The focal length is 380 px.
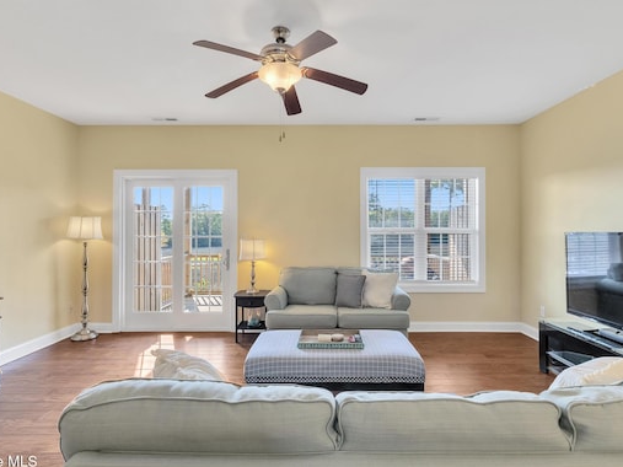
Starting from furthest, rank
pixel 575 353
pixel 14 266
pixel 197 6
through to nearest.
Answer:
pixel 14 266 → pixel 575 353 → pixel 197 6

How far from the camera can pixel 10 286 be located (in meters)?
3.89

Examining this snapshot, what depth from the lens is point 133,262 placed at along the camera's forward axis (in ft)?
16.4

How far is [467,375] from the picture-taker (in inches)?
134

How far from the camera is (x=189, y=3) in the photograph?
2203mm

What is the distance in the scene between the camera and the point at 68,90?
362 centimetres

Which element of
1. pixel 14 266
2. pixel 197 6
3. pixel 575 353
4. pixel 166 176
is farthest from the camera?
pixel 166 176

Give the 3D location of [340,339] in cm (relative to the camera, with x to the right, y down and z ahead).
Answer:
(23, 82, 296)

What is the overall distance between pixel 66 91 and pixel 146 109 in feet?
2.51

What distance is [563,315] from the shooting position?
399cm

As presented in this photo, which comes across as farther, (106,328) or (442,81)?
(106,328)

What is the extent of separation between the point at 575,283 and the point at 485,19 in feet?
7.55

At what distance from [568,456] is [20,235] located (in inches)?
189

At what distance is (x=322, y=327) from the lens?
12.7 ft

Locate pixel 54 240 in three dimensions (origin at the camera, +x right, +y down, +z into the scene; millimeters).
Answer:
(-3039, 76, 4553)

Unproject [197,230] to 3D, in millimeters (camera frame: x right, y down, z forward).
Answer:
(-1492, -45, 4994)

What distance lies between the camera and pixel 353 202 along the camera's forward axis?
4887 millimetres

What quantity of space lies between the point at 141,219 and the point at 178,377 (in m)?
4.20

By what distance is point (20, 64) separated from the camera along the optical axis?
10.0 feet

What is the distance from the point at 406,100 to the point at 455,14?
1.56m

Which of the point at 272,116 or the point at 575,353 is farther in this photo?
the point at 272,116

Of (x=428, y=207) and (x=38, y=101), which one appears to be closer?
(x=38, y=101)

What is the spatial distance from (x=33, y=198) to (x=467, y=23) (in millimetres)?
4537
